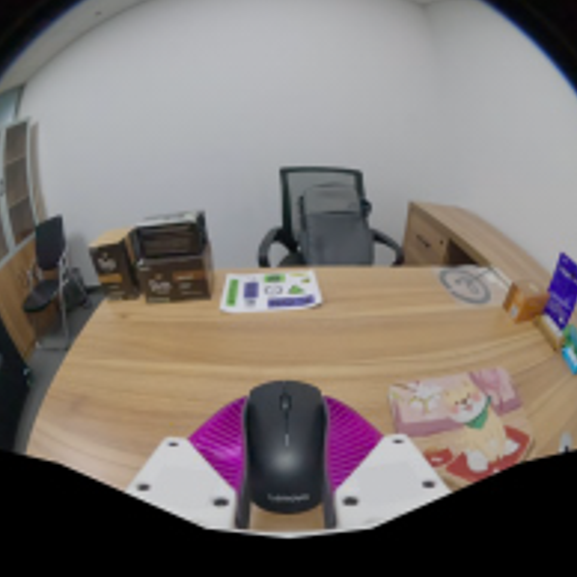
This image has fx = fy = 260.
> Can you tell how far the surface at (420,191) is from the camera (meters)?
1.556 m
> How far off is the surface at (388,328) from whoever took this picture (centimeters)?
44.4 cm
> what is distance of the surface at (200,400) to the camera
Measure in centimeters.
32.4 cm
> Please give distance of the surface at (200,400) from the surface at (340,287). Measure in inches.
14.4 in
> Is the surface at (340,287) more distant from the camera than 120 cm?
nope
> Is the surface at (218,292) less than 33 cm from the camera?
nope
